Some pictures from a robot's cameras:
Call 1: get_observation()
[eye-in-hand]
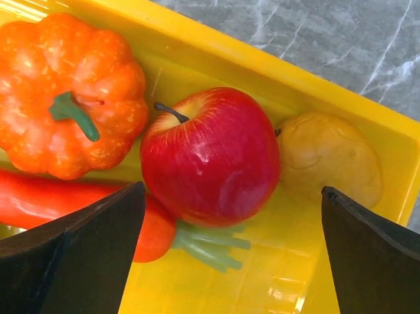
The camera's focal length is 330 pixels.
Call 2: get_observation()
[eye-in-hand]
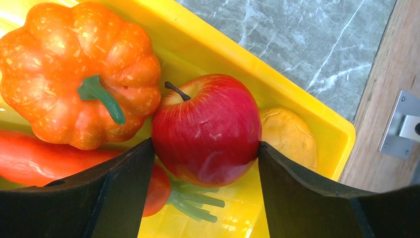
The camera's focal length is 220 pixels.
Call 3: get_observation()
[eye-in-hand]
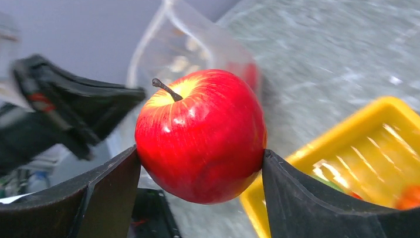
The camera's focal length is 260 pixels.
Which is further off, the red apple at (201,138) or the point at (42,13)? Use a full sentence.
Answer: Between the point at (42,13) and the red apple at (201,138), the one that lies farther from the camera is the point at (42,13).
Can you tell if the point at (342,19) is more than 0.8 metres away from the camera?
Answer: no
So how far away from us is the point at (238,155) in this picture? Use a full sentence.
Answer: The point at (238,155) appears at a camera distance of 0.127 metres.
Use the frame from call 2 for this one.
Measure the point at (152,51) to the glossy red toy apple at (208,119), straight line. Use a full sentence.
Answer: distance from the point at (152,51) to the glossy red toy apple at (208,119) is roughly 0.053 metres
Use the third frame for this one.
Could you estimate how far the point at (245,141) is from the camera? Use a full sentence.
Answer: The distance from the camera to the point at (245,141) is 0.128 metres.
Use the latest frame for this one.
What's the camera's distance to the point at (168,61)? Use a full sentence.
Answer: In camera coordinates, the point at (168,61) has a depth of 0.348 metres.
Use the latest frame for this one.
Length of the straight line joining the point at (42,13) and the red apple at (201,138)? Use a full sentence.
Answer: The red apple at (201,138) lies at a distance from the point at (42,13) of about 0.489 metres.
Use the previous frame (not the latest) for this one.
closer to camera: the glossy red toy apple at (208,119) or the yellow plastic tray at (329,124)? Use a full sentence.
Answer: Between the glossy red toy apple at (208,119) and the yellow plastic tray at (329,124), the one more in the foreground is the glossy red toy apple.
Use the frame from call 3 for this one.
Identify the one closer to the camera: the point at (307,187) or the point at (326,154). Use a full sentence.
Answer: Depth-wise, of the point at (307,187) and the point at (326,154), the nearer is the point at (307,187).
